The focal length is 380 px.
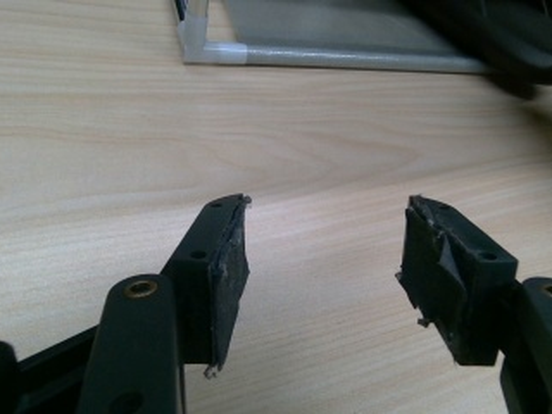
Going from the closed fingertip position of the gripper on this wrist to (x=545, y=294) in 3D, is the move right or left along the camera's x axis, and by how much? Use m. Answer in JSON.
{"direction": "right", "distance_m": 0.033}

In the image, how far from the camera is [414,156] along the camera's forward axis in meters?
0.212

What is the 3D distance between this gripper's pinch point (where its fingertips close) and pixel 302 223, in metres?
0.054

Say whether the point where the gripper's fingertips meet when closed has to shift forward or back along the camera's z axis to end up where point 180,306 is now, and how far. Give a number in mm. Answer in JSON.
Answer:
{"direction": "back", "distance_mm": 39}

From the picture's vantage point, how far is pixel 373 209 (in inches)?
7.12

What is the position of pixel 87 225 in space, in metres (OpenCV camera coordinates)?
(-0.071, 0.007, 0.144)

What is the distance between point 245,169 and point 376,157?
0.075m

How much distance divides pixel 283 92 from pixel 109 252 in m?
0.131

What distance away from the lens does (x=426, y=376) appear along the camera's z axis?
13.8cm

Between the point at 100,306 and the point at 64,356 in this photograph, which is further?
the point at 100,306

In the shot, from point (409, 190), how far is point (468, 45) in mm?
164

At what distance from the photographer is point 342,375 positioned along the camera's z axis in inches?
5.21

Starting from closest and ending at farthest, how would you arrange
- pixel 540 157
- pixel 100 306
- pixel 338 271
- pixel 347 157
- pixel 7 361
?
pixel 7 361 → pixel 100 306 → pixel 338 271 → pixel 347 157 → pixel 540 157

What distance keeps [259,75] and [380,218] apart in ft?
0.363

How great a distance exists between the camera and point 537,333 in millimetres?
58

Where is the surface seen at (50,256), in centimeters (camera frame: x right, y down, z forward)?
(-7.9, 1.7, 13.5)

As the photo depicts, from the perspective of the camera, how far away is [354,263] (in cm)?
16.1

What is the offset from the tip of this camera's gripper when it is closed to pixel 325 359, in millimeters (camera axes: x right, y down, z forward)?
(2, 48, 21)

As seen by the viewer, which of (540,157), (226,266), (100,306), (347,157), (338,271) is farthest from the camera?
(540,157)

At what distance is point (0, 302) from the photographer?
12.3 centimetres

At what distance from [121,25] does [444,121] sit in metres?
0.205

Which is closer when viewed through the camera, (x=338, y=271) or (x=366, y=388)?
(x=366, y=388)

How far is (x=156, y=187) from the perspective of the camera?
0.528ft

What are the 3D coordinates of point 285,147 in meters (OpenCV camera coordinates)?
(0.005, -0.030, 0.191)

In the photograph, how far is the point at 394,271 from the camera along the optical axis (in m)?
0.162

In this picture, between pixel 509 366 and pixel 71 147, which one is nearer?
pixel 509 366

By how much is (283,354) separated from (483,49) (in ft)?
0.869
